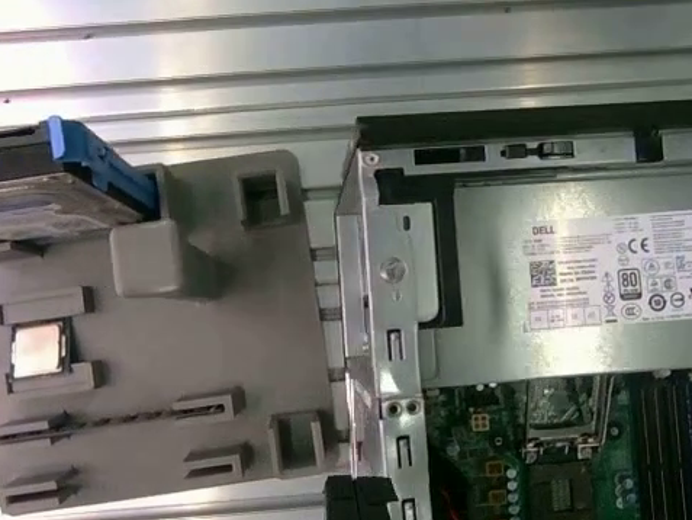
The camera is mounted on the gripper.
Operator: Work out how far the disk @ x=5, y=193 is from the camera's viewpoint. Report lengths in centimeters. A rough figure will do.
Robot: Somewhere near 23 cm.
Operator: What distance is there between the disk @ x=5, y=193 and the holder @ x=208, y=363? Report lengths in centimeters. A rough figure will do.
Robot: Approximately 17 cm.
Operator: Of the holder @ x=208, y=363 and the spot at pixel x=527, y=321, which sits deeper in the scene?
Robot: Farther: the holder @ x=208, y=363
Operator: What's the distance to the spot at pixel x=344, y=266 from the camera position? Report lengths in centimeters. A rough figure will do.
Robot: Roughly 37 cm from the viewpoint.
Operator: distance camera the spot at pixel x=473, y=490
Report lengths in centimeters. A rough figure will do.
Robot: It's about 35 cm away.
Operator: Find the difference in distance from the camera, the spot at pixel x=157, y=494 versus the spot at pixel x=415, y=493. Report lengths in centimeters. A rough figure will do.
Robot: My estimate is 15 cm.
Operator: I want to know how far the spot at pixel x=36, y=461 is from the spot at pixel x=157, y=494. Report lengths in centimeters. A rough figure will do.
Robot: I'd say 8 cm.
